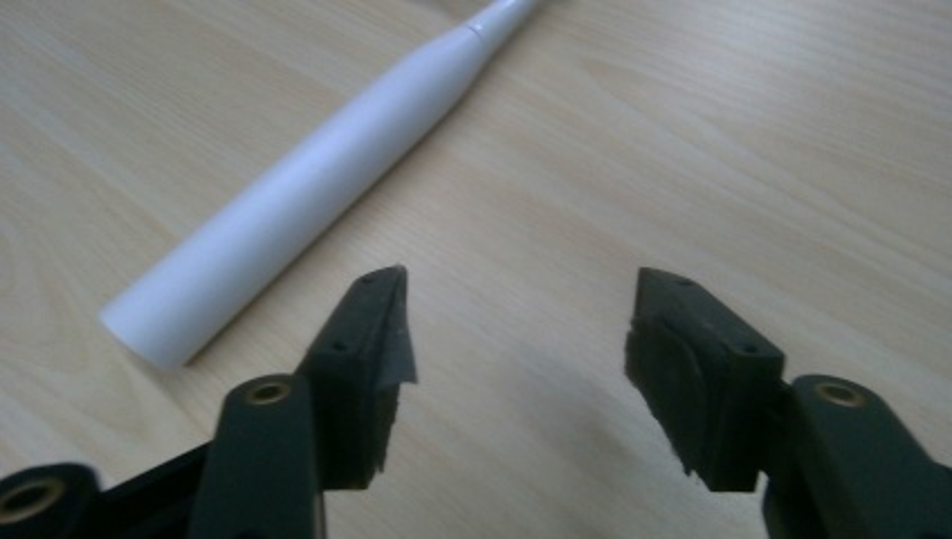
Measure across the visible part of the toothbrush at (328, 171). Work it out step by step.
Physical size ≈ 2.4 cm
Opposite edges: (303, 142), (354, 202)
Size in pixels = √((354 − 303)² + (202 − 142)²) = 79 px
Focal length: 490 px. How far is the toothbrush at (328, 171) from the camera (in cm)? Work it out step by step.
Depth = focal length × physical size ÷ size in pixels = 490 × 2.4 ÷ 79 = 14.9 cm
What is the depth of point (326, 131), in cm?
15.6
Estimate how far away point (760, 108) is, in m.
0.174
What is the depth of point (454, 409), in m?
0.136
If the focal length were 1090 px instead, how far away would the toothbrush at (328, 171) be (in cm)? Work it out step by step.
Depth = focal length × physical size ÷ size in pixels = 1090 × 2.4 ÷ 79 = 33.1 cm
